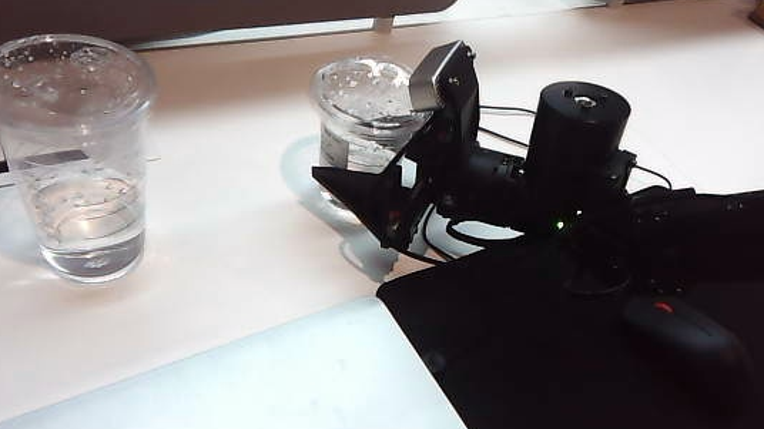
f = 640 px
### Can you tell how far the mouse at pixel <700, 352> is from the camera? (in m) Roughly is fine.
0.49 meters

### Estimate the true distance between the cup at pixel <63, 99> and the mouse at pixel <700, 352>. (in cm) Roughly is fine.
46 centimeters

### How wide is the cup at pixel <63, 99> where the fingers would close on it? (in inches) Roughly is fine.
3 inches

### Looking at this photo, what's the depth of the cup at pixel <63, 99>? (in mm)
358 millimeters

